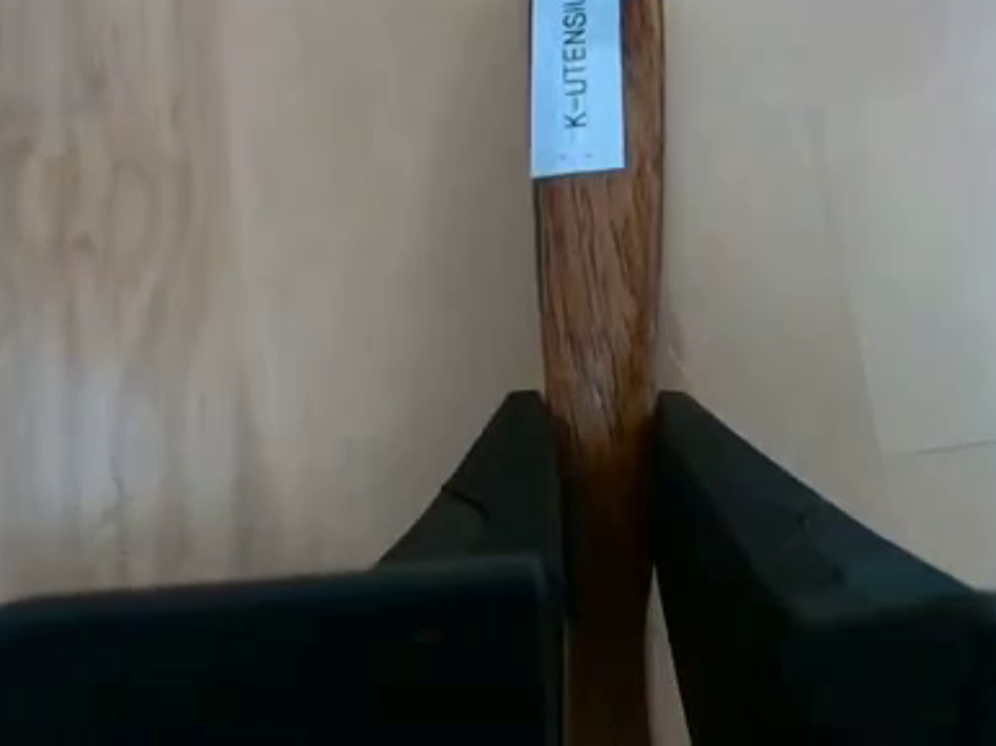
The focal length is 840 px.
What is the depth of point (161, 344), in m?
0.110
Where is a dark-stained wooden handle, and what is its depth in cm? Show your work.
Location: (592, 207)
Edge pixels: (545, 369), (651, 369)
Apparent span = 651 - 545 = 106 px
Physical span ~ 1.3 cm
Distance from the camera = focal length * physical span / apparent span = 840 * 1.3 / 106 = 10.3 cm
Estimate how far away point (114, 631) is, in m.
0.035
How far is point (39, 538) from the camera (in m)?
0.104
